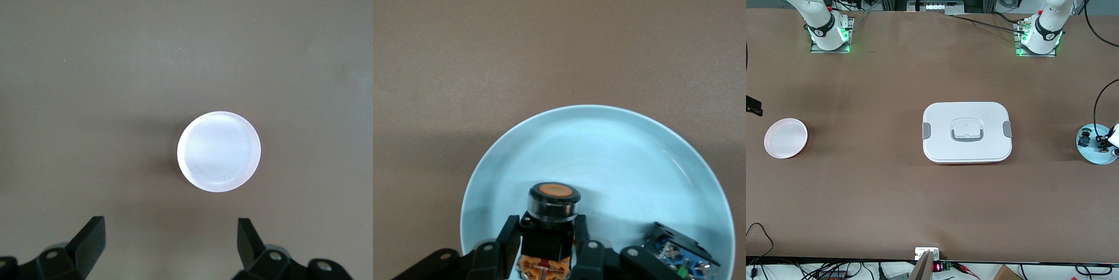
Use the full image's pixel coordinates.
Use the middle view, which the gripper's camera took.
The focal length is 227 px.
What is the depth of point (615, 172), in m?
0.161
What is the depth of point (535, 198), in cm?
13.8
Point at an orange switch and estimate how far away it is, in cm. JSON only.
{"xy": [552, 219], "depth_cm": 13.6}
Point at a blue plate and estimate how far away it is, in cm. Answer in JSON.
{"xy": [617, 152], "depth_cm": 15.9}
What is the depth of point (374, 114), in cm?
19.2
